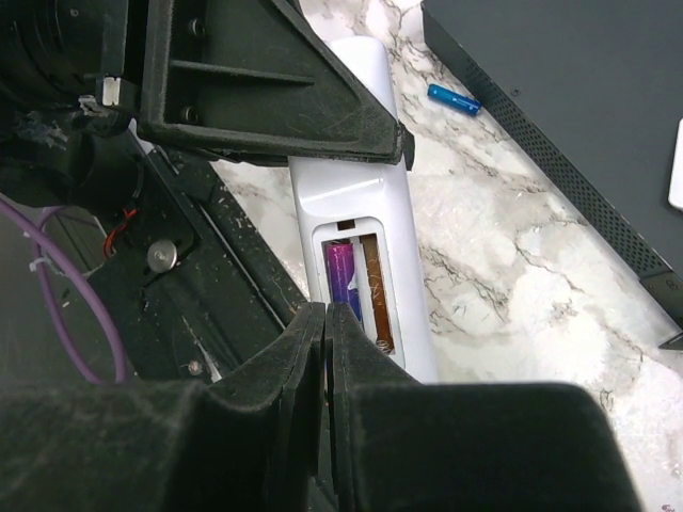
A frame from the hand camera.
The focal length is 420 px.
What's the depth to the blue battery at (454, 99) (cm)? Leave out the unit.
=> 32.1
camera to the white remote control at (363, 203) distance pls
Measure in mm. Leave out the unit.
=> 150
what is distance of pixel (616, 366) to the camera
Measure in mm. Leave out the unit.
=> 272
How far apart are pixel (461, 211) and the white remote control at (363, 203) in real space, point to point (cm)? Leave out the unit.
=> 18.3
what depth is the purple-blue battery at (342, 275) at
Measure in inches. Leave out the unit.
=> 6.1
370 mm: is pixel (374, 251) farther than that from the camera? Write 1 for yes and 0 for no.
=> 0
